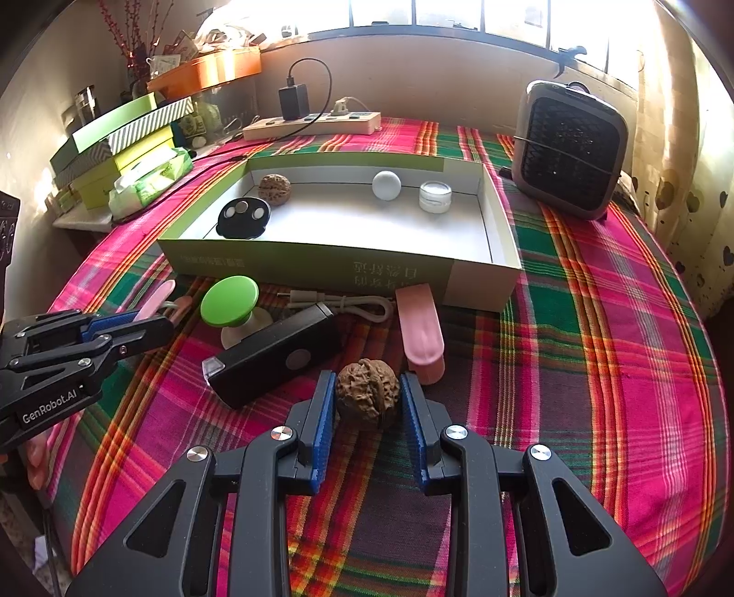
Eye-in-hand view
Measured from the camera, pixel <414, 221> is 213 mm away.
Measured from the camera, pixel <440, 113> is 476 mm away.
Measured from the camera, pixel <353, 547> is 84 mm away.
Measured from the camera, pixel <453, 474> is 65 mm away.
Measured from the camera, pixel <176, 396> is 128 mm away.
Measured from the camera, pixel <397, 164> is 233 mm away.
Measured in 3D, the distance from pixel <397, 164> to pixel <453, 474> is 243 mm.
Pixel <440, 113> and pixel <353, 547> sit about 660 mm from each other.
